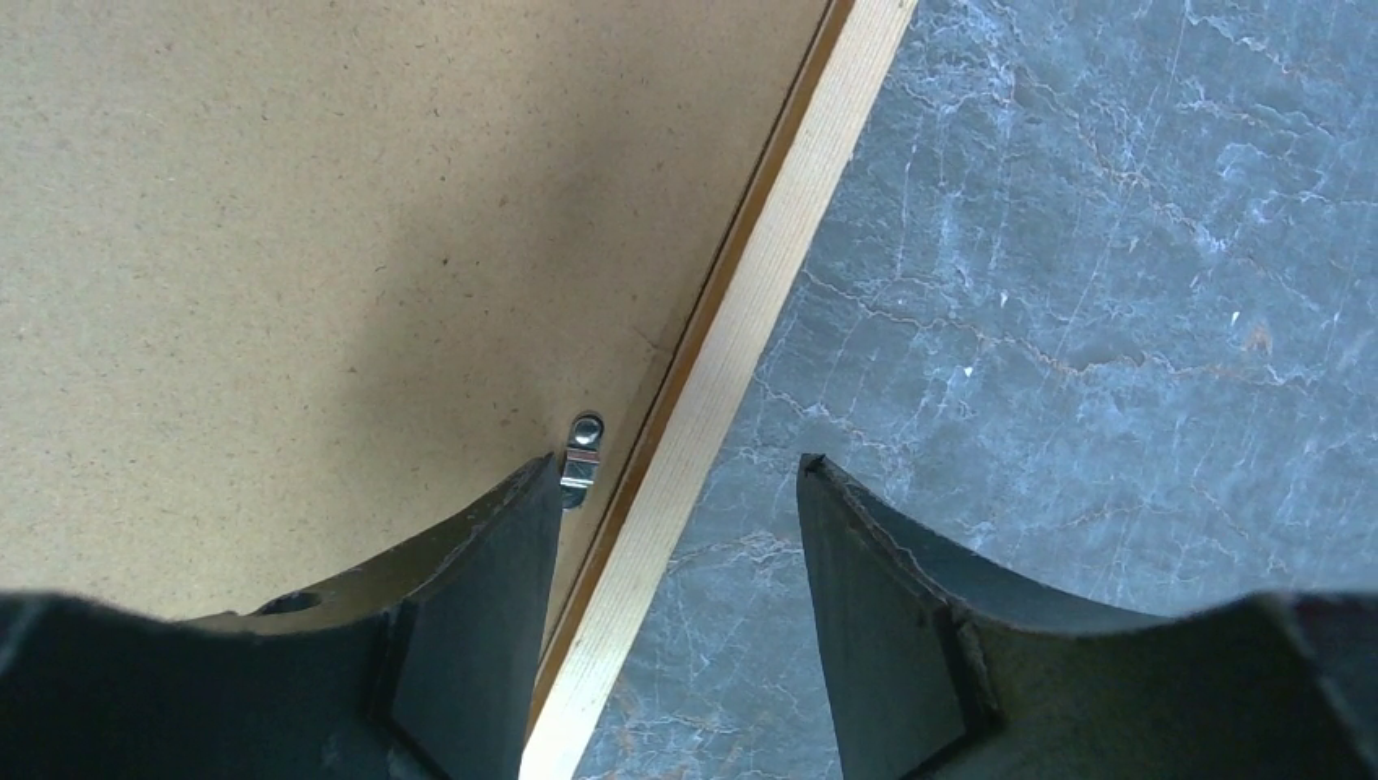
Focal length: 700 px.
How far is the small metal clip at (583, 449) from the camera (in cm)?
16.0
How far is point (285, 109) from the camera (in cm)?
12.0
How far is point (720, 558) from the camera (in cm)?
19.3
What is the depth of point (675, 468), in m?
0.156
